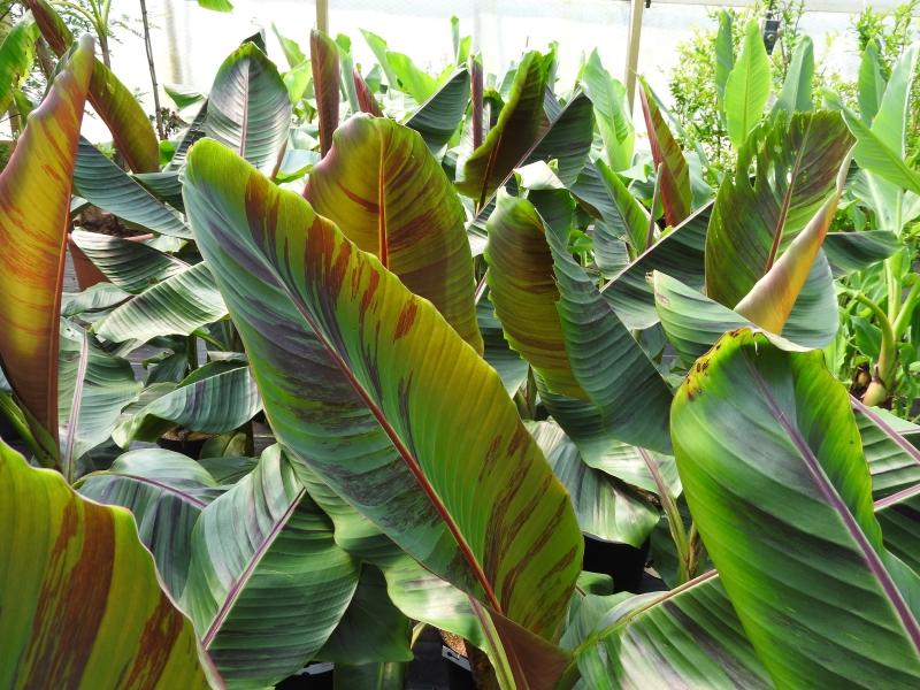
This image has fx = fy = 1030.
Does the banana leaf at column 382, row 398 measure less than 13 cm from side to side? Answer yes or no. no
Quick one: is the leaf midrib at column 395, row 442 under 2 cm wide? Answer yes or no. yes
How far does the camera sit from the banana leaf at column 382, row 398? A rough figure will do. 110 cm
I'm trying to tell which is farther from the camera, the leaf midrib at column 395, row 442 or the curled new leaf at column 400, row 213. the curled new leaf
